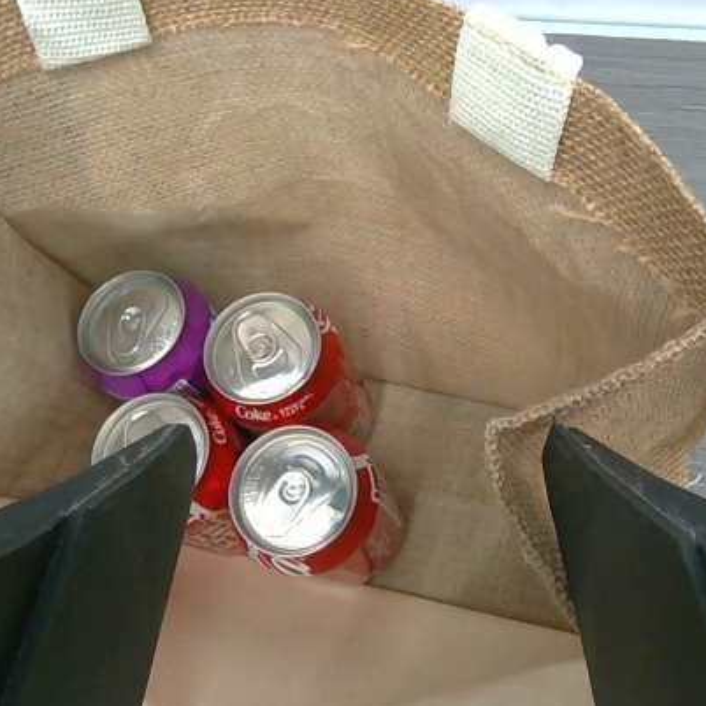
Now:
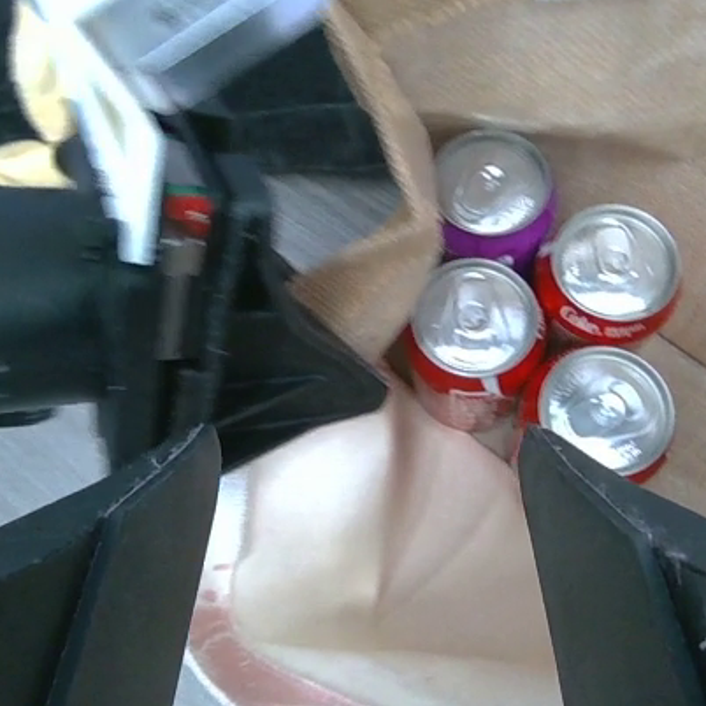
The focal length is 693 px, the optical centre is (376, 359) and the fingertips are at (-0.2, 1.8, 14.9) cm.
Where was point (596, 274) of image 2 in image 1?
[250, 366]
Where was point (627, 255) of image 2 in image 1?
[270, 336]
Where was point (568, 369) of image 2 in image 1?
[245, 465]
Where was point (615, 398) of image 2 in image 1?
[297, 473]
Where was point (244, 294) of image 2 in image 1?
out of view
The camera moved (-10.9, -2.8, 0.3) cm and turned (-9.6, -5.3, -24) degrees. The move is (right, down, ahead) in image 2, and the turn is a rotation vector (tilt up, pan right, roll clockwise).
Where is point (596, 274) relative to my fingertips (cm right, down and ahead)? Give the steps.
In image 1: (250, 366)
Lens distortion: small
Corrected for the turn = (250, 366) rotated by (9.6, 5.3, 24) degrees = (344, 214)
Parallax in x = 344 − 596 = -252 px
Pixels from centre = 344 − 376 = -32 px
Depth = (focal length × move right − pixels from centre × move ahead) ÷ parallax = (693 × (-10.9) − (-32) × 0.3) ÷ (-252) = (-7553.7 − (-9.6)) ÷ (-252) = -7544.1 ÷ (-252) = 29.9 cm
Right of the camera = (x − centre x) × depth ÷ focal length = (596 − 376) × 29.9 ÷ 693 = 9.5 cm
Down from the camera = (y − centre y) × depth ÷ focal length = (274 − 359) × 29.9 ÷ 693 = -3.7 cm
From the fingertips = (right, down, depth) − fingertips = (9.5, -3.7, 29.9) − (-0.2, 1.8, 14.9) = (9.7, -5.5, 15.0) cm
Is that point where the fingertips would close? no
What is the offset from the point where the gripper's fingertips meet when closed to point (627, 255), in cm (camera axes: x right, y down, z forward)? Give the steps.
In image 1: (270, 336)
Lens distortion: small
Corrected for the turn = (270, 336) rotated by (9.6, 5.3, 24) degrees = (374, 193)
Parallax in x = 374 − 627 = -253 px
Pixels from centre = 374 − 376 = -2 px
Depth = (focal length × move right − pixels from centre × move ahead) ÷ parallax = (693 × (-10.9) − (-2) × 0.3) ÷ (-253) = (-7553.7 − (-0.6)) ÷ (-253) = -7553.1 ÷ (-253) = 29.9 cm
Right of the camera = (x − centre x) × depth ÷ focal length = (627 − 376) × 29.9 ÷ 693 = 10.8 cm
Down from the camera = (y − centre y) × depth ÷ focal length = (255 − 359) × 29.9 ÷ 693 = -4.5 cm
From the fingertips = (right, down, depth) − fingertips = (10.8, -4.5, 29.9) − (-0.2, 1.8, 14.9) = (11.0, -6.3, 15.0) cm
Is that point where the fingertips would close? no
